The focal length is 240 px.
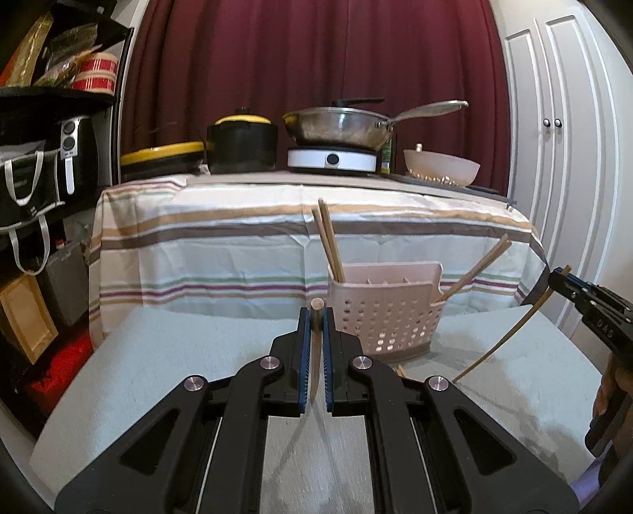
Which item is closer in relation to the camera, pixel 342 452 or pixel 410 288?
pixel 342 452

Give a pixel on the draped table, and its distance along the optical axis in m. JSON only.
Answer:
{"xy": [237, 245], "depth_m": 0.501}

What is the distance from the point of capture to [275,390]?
6.9 cm

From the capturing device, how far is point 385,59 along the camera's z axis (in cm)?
76.0

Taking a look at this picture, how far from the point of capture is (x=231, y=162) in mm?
607

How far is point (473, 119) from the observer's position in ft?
2.590

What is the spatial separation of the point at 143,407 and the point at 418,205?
2.050ft

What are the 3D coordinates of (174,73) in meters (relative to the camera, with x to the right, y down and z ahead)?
(-0.624, -0.802, 0.707)

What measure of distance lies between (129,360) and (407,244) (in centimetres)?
59.0

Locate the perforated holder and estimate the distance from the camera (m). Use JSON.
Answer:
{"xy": [385, 316], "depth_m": 0.316}

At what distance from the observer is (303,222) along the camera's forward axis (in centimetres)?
48.4

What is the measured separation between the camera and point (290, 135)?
24.30 inches

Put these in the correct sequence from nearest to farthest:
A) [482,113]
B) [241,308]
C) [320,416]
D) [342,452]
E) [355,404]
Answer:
[355,404], [342,452], [320,416], [241,308], [482,113]

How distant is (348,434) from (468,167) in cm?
63.7

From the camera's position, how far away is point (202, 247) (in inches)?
19.77

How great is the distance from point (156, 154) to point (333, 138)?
19.10 inches

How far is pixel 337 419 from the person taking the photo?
0.256 meters

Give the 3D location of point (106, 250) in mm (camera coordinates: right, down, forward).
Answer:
(-585, -15, 492)

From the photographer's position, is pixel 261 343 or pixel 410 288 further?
pixel 261 343
